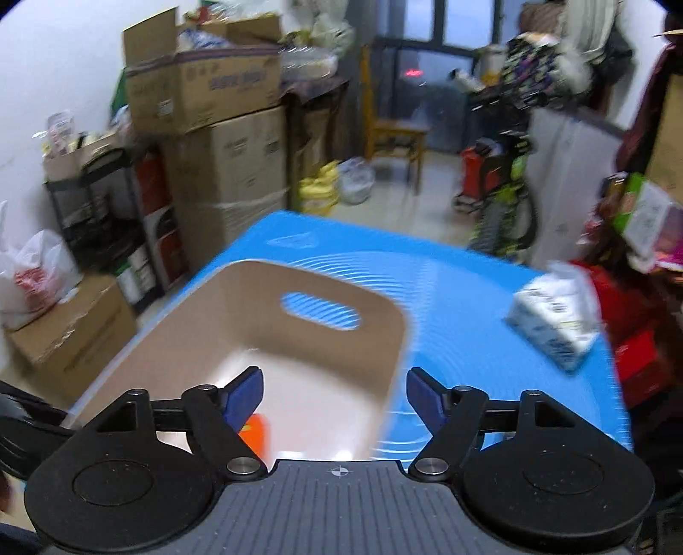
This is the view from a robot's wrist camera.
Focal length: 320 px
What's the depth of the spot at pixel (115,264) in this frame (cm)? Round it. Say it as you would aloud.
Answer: eighty-seven centimetres
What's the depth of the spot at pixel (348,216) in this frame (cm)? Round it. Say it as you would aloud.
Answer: one hundred sixty-seven centimetres
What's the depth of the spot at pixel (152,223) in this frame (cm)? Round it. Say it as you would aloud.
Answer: ninety-seven centimetres
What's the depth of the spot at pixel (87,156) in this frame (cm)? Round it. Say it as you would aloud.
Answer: sixty-two centimetres
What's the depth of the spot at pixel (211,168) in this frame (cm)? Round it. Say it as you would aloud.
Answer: eighty-three centimetres
